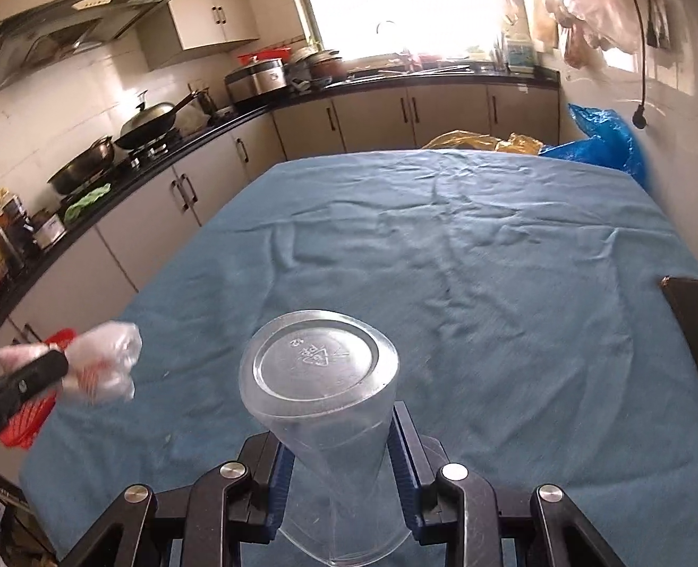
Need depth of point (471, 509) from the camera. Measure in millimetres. approximately 57mm
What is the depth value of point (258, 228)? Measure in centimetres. approximately 42.0cm
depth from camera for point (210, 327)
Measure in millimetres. approximately 282mm
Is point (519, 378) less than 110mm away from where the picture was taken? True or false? false
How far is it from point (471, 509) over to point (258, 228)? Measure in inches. approximately 16.2in
